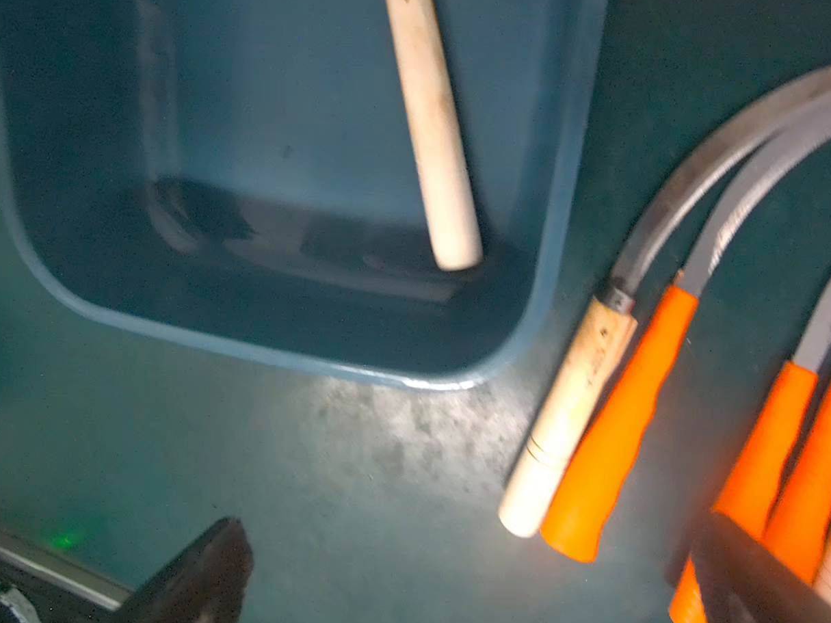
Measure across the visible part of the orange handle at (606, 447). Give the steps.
True span ≈ 14.2 cm
Edge pixels: (563, 553), (674, 287)
Span in the image = √((674 - 563)² + (553 - 287)²) = 288 px
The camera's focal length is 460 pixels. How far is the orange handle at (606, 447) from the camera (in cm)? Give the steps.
Depth = focal length × true span / span in the image = 460 × 14.2 / 288 = 22.7 cm
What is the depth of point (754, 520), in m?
0.226
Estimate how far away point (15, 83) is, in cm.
18.9
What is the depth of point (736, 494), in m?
0.229
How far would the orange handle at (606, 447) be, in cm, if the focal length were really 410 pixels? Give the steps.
Depth = focal length × true span / span in the image = 410 × 14.2 / 288 = 20.2 cm
